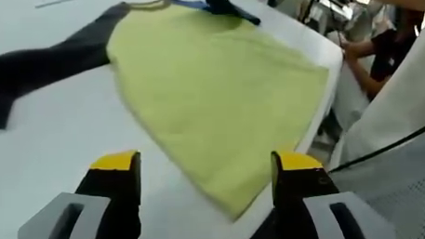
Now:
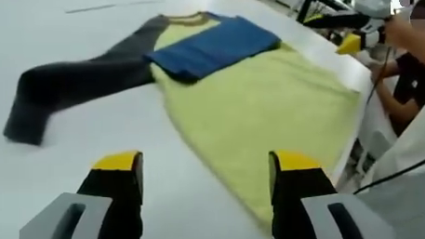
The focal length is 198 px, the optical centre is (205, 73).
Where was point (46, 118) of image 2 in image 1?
[10, 103]
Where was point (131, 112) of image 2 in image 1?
[87, 93]
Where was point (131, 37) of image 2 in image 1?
[92, 24]
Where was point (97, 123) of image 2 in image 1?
[55, 105]
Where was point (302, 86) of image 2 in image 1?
[266, 63]
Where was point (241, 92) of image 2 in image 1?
[198, 70]
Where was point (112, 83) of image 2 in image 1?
[71, 67]
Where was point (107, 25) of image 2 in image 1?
[72, 15]
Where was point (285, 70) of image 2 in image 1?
[248, 48]
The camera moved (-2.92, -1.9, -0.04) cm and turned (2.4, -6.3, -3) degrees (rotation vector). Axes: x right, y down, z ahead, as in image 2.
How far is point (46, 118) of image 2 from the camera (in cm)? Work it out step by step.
In image 1: (10, 103)
Lens distortion: too large to triangulate
Estimated depth ≈ 16.2 cm
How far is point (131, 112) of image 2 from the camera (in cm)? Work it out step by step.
In image 1: (87, 93)
Lens distortion: too large to triangulate
Estimated depth ≈ 20.7 cm
